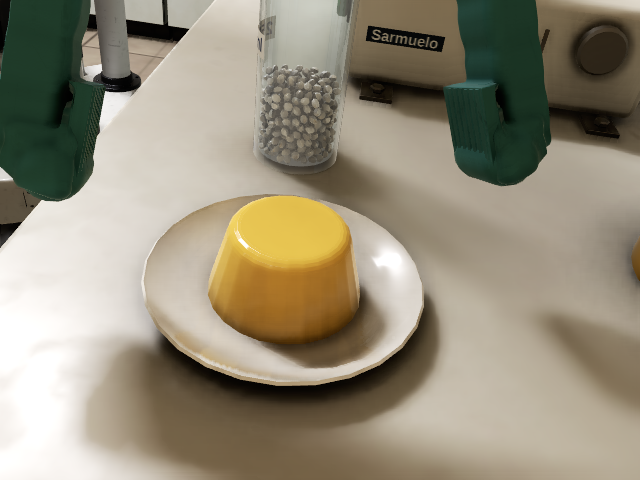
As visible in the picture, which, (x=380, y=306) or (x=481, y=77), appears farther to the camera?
(x=380, y=306)

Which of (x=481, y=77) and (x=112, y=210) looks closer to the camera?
(x=481, y=77)

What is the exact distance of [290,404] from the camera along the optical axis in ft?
0.803

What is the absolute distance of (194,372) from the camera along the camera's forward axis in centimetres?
25.2

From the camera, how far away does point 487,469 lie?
0.231m

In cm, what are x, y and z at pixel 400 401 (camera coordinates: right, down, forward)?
(3.4, 6.7, 25.2)

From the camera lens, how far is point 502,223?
36.4 centimetres

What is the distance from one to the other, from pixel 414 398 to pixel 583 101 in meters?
0.337

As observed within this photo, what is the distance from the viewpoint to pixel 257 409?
24.1 centimetres

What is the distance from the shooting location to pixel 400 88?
505 mm

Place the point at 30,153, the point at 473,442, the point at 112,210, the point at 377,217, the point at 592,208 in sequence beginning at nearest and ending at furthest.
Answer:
1. the point at 30,153
2. the point at 473,442
3. the point at 112,210
4. the point at 377,217
5. the point at 592,208

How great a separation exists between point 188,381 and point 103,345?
0.042 meters

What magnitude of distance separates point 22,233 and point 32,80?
122 mm

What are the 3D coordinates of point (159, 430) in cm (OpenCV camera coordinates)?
(-6.1, 7.2, 22.9)

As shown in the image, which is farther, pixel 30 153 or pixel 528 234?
pixel 528 234

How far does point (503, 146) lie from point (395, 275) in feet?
0.276

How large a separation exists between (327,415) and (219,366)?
0.048 m

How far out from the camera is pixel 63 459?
0.216 m

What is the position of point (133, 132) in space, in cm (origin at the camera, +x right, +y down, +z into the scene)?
(-12.4, -7.1, 40.1)

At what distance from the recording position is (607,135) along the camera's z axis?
473 millimetres

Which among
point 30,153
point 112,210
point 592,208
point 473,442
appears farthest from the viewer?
point 592,208

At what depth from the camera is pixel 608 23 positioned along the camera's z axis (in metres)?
0.446

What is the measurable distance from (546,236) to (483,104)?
0.138m
